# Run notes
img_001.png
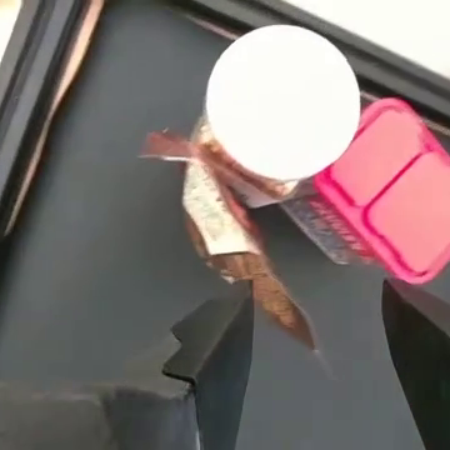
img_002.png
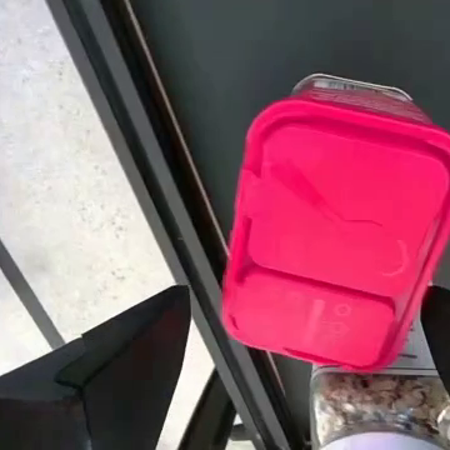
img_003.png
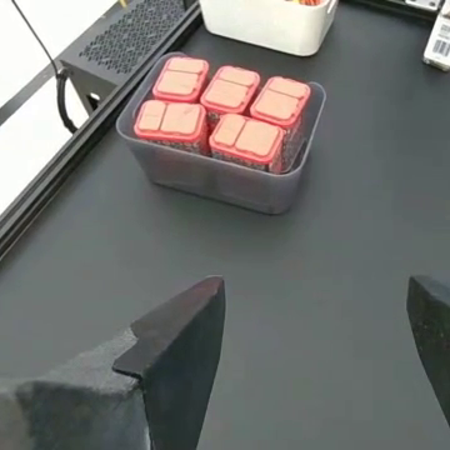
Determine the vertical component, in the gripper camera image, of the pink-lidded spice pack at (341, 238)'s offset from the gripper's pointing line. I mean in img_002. Move 0.025 m up.
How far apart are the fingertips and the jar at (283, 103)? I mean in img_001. 0.063 m away.
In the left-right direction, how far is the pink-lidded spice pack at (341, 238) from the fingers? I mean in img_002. 0.004 m right, roughly.
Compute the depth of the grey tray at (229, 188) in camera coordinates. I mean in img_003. Close to 0.426 m.
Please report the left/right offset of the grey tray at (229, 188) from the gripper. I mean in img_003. Roughly 0.060 m left.
